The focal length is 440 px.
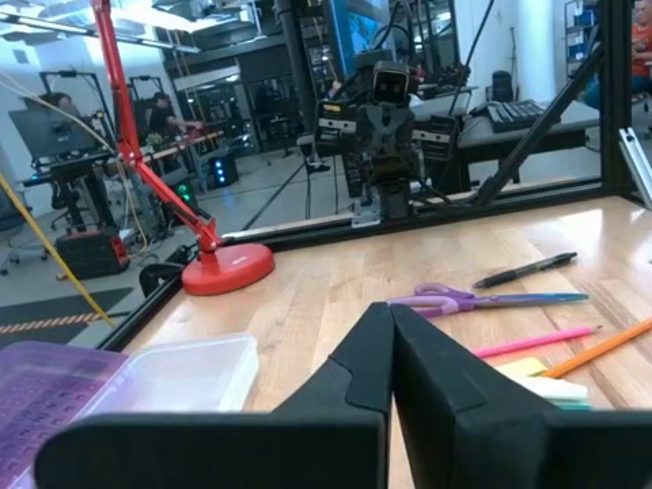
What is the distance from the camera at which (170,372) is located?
455 millimetres

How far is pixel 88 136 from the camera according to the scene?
178.72 inches

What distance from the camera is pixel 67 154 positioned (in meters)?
4.47

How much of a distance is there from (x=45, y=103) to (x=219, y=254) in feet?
14.74

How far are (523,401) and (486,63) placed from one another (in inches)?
196.54

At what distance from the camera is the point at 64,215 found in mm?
4628

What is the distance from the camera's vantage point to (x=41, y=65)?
16.249 ft

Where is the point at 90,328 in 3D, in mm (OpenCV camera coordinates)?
(-1501, 534, 2879)

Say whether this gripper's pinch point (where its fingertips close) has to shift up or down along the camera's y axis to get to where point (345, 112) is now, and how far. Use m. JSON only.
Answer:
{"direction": "up", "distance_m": 0.194}

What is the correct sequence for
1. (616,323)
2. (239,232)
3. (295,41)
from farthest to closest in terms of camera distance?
(295,41) > (239,232) > (616,323)

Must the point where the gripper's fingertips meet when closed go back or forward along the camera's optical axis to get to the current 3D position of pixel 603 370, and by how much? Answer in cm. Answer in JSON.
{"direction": "forward", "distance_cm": 22.0}

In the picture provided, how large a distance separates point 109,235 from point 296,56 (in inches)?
125.71

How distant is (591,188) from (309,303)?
0.51 m

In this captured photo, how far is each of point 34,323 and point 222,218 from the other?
66.20 inches

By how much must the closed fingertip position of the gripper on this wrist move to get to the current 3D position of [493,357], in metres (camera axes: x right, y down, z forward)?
(0.131, 0.080, 0.269)

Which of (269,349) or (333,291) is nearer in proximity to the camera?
(269,349)

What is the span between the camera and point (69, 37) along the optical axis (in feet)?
16.49

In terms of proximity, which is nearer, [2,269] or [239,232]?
[239,232]

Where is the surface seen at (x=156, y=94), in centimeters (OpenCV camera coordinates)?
(-179.7, -160.3, 479.7)

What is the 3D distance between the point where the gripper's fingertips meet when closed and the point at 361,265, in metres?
0.54

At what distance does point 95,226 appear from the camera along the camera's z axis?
452.8 cm

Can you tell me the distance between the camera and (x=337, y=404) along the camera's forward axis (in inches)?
2.36

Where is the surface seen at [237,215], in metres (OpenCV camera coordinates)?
(-0.827, -0.274, 4.189)

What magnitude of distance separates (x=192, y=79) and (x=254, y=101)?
718 mm

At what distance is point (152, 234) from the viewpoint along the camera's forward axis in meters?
4.64

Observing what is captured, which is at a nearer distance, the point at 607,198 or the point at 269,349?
the point at 269,349

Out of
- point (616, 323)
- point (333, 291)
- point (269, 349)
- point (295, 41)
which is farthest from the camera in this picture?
point (295, 41)
